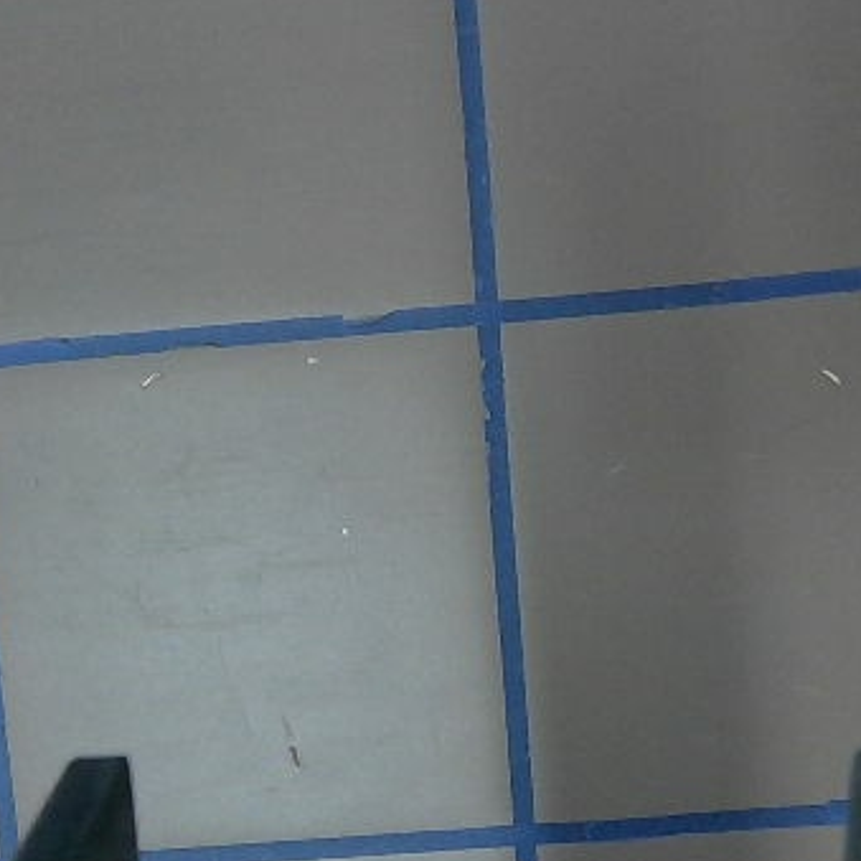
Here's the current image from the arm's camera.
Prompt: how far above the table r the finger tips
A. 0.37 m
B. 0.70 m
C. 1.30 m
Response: A.

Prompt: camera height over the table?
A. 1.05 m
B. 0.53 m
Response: B.

